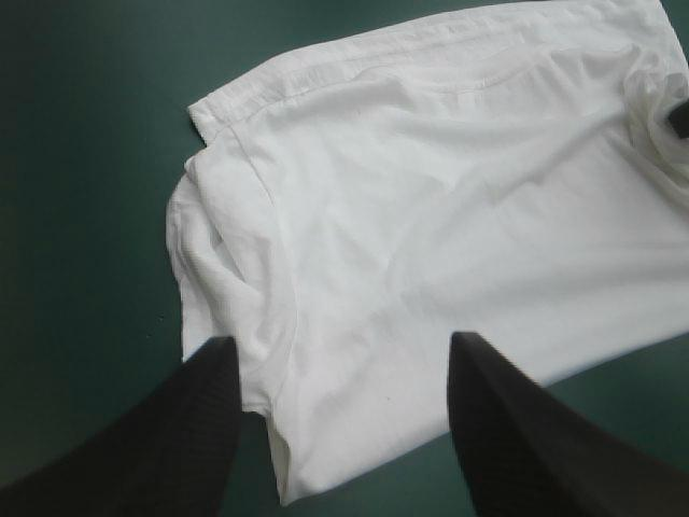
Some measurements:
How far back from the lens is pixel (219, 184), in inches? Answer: around 13.9 inches
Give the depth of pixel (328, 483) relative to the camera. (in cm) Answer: around 32.5 centimetres
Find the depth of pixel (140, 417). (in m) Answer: around 0.084 metres
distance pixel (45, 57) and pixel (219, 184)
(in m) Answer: around 0.167 metres
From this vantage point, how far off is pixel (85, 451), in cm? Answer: around 7.5 centimetres
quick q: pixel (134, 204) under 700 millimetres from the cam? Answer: yes
